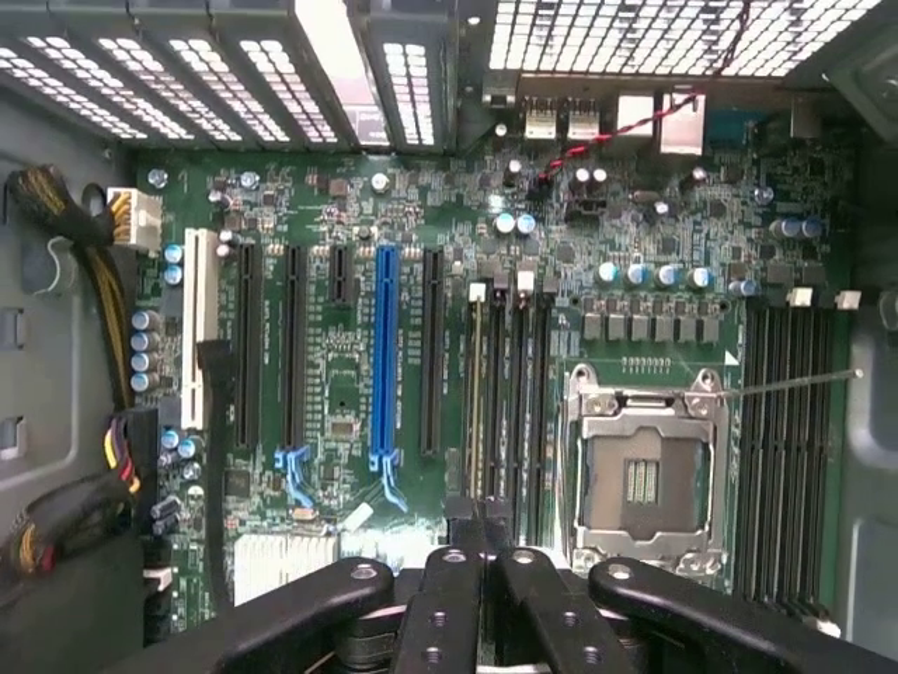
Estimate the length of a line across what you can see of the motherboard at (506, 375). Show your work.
True size ≈ 31.9 cm
Edges: (138, 392), (842, 361)
Size in pixels = √((842 - 138)² + (392 - 361)²) = 705 px
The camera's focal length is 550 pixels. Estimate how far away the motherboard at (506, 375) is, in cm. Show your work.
Distance from the camera = focal length · true size / size in pixels = 550 · 31.9 / 705 = 24.9 cm
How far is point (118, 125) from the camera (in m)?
0.220
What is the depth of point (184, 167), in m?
0.249
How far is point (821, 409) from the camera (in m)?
0.243
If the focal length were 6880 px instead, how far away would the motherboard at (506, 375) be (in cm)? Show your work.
Distance from the camera = focal length · true size / size in pixels = 6880 · 31.9 / 705 = 311.3 cm
